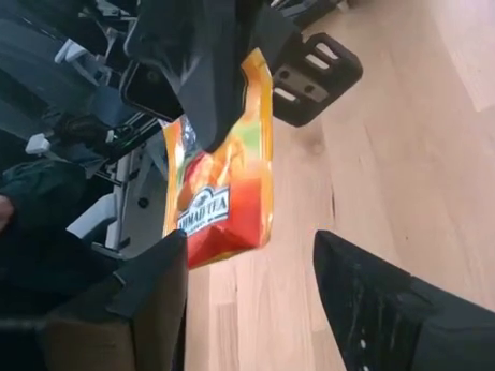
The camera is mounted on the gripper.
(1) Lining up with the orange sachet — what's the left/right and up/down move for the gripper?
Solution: 11 millimetres to the left, then 10 millimetres up.
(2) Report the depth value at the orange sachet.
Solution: 127 millimetres.
